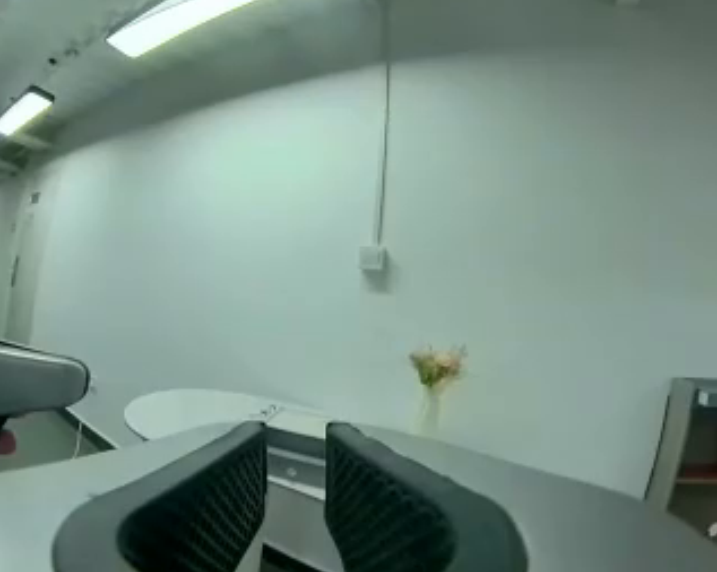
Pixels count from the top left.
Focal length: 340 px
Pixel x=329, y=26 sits 56.2in from the camera.
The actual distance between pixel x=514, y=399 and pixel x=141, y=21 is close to 79.6in.
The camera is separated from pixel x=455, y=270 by 45.5in.
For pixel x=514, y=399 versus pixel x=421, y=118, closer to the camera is pixel x=514, y=399.
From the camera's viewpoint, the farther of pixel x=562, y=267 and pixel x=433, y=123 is pixel x=433, y=123.
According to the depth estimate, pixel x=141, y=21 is 40.2in from the camera.
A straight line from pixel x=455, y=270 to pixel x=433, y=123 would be 21.9in long.
